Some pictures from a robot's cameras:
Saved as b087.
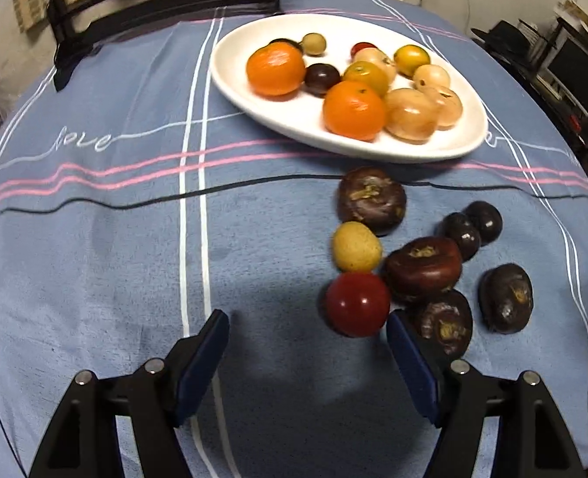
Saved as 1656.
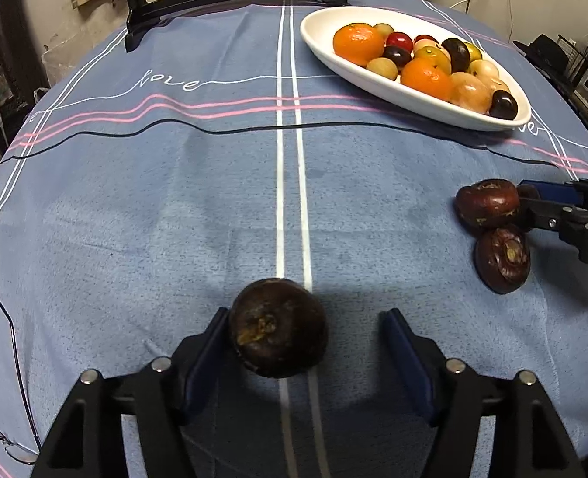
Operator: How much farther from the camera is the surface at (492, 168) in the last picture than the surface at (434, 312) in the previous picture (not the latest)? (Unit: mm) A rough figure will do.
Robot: 47
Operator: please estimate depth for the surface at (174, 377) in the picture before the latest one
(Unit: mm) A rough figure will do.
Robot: 68
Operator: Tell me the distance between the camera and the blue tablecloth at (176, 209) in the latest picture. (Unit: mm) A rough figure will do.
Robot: 142
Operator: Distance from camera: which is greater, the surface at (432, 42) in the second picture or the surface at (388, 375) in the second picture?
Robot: surface at (432, 42) in the second picture
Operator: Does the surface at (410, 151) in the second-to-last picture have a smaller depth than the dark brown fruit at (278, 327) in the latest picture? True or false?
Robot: false
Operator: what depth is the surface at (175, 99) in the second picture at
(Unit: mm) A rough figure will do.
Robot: 192
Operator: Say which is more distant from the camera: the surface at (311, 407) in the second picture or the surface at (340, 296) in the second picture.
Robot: surface at (340, 296) in the second picture
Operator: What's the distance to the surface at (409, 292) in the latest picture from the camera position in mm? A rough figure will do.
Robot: 125
